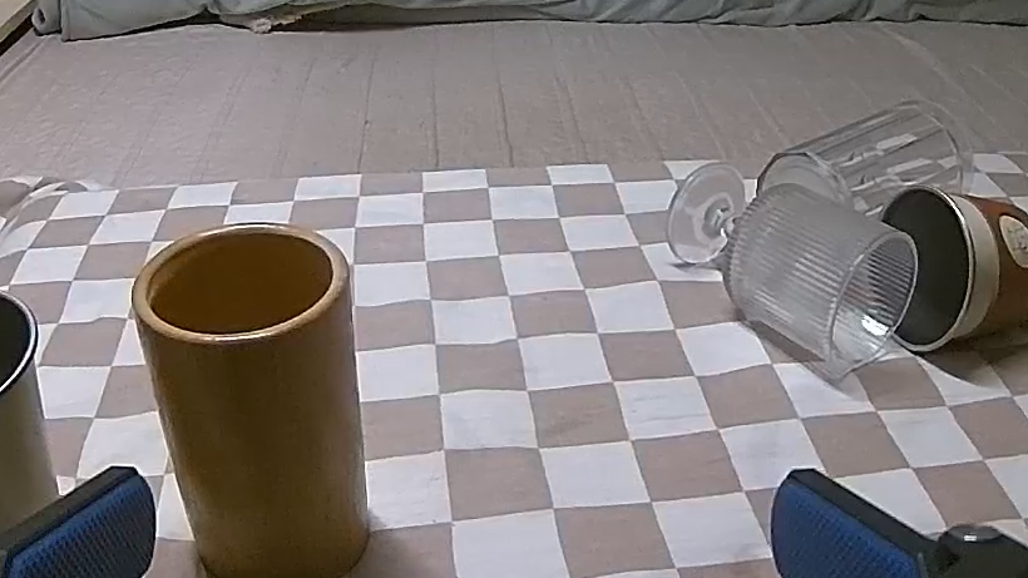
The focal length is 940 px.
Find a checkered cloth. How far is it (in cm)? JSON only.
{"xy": [579, 426], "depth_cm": 40.0}
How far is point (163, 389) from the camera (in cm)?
28.1
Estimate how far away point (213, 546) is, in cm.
31.5
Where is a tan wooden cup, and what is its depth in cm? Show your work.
Position in the image: (252, 460)
Opposite edges: (160, 418), (359, 403)
Size in the image = sqrt((359 - 160)^2 + (418 - 403)^2) = 200 px
Physical size: about 6.5 cm
Depth = focal length * physical size / size in the image = 940 * 6.5 / 200 = 30.6 cm
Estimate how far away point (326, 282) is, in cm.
30.5
